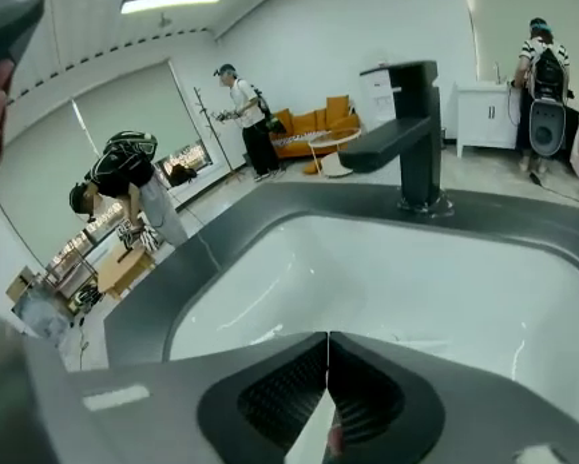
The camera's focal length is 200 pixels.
Camera-to-surface at column 464, row 222 range (centimetres)? No need to be exact.
Answer:
Roughly 17 cm.
Is the surface at column 296, row 108 in excess of 130 cm from the lens? Yes or no?
Answer:
yes
Which has more distance from the camera: the surface at column 424, row 130 or the surface at column 278, row 229?
Answer:
The farther one is the surface at column 278, row 229.
Distance of the surface at column 221, row 229 from the lens (centimetres)? No need to be exact.
Answer:
Roughly 38 cm.
Distance from the surface at column 373, row 177 to the surface at column 464, row 222 (centimetres)? No need to be exact.
Answer:
About 188 cm.
